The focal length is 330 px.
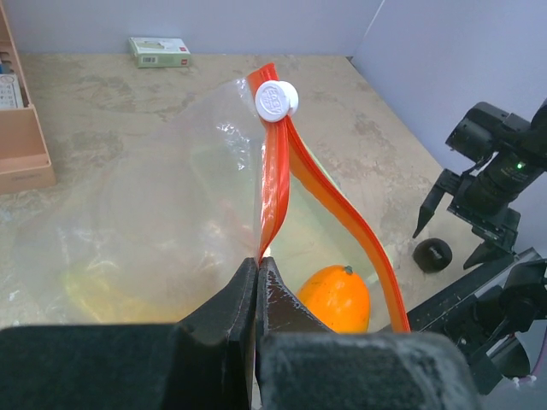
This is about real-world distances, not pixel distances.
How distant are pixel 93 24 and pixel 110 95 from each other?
14.6 centimetres

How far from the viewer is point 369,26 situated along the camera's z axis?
3.206 feet

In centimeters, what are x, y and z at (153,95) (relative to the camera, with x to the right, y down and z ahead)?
(-24.3, -22.0, 64.6)

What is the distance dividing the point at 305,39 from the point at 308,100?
0.22m

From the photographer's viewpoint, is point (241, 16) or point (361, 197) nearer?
point (361, 197)

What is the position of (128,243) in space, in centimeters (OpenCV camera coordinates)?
(-19.6, 4.6, 43.4)

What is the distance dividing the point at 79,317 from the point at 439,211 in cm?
70.2

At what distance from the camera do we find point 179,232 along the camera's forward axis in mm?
447

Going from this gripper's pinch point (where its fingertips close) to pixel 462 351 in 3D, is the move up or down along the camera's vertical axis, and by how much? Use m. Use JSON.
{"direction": "down", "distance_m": 0.211}

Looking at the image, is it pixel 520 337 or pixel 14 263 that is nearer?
pixel 14 263

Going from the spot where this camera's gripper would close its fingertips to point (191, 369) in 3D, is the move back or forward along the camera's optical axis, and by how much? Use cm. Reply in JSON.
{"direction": "back", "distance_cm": 10.8}

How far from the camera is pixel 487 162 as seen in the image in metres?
0.46

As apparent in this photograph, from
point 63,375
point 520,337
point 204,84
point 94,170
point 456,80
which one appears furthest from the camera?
point 456,80

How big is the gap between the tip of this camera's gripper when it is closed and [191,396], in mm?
107

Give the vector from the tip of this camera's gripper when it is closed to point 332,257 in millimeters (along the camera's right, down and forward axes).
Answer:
(99, 58, 407)

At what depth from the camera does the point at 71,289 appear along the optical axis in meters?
0.40

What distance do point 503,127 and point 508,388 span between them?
41.6 centimetres

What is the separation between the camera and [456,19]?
779mm

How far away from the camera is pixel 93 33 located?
0.63 metres

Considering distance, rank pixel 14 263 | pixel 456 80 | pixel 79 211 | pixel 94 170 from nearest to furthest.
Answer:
pixel 14 263 → pixel 79 211 → pixel 94 170 → pixel 456 80

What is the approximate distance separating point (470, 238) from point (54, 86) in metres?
0.87

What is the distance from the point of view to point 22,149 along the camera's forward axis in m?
0.47

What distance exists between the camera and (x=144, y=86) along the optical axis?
2.132ft

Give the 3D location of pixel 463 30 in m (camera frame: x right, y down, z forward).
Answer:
(0.437, -0.417, 0.771)

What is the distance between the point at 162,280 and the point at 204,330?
36.9 cm

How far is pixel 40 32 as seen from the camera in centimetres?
59.1

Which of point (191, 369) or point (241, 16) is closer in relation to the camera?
point (191, 369)
